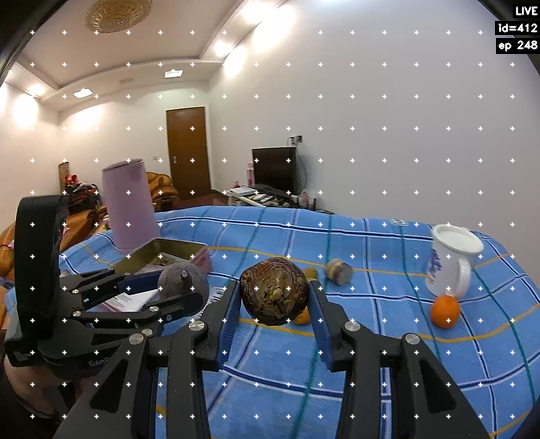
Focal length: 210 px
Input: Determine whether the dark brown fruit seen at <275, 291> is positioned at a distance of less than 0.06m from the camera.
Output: No
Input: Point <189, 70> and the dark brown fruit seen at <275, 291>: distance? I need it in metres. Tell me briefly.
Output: Best guess: 4.51m.
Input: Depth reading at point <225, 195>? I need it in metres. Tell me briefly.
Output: 4.01m, roughly.
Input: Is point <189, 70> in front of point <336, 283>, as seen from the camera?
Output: No
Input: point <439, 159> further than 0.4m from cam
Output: Yes
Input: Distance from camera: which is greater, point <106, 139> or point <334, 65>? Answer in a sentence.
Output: Point <106, 139> sits farther back.
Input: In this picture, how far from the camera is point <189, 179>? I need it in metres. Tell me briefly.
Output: Estimated at 4.15m.
